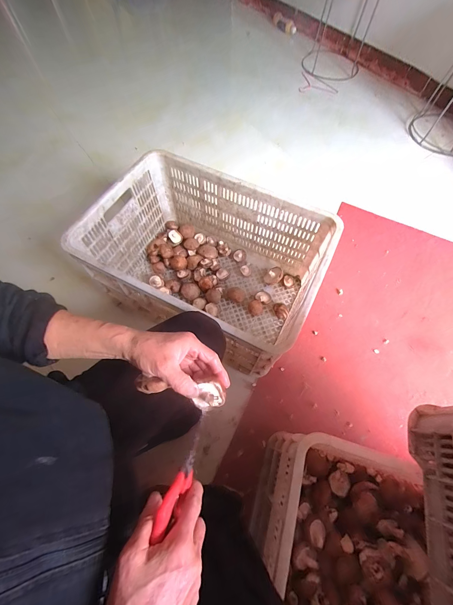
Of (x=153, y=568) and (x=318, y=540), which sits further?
(x=318, y=540)

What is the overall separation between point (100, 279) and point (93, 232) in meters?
0.125

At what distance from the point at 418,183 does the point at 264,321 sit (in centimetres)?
108.6

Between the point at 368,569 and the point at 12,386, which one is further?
the point at 368,569

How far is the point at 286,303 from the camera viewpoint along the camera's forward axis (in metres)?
0.880

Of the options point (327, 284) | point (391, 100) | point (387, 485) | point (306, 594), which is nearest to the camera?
point (306, 594)

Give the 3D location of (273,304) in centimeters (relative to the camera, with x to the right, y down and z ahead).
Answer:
(15.9, 0.6, 87.2)

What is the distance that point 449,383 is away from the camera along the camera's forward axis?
739mm

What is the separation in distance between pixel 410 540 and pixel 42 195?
72.26 inches

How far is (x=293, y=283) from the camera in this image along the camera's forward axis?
900 millimetres

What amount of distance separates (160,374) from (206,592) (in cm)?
35.0

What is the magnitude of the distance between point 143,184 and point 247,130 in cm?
84.2

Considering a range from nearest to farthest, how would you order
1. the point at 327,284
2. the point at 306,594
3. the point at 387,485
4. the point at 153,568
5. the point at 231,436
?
the point at 153,568, the point at 306,594, the point at 387,485, the point at 231,436, the point at 327,284

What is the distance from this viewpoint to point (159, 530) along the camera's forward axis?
258mm

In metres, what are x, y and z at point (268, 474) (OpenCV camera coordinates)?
(0.105, 0.432, 0.648)

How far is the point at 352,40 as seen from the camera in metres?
1.499

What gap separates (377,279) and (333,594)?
0.842 meters

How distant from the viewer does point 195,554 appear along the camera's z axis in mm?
262

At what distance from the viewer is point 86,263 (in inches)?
23.90

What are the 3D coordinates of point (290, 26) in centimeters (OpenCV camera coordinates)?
(41.3, -177.2, 165.9)

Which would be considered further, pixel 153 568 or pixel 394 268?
pixel 394 268

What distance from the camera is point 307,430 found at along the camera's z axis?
690 millimetres

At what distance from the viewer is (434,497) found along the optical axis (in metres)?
0.383
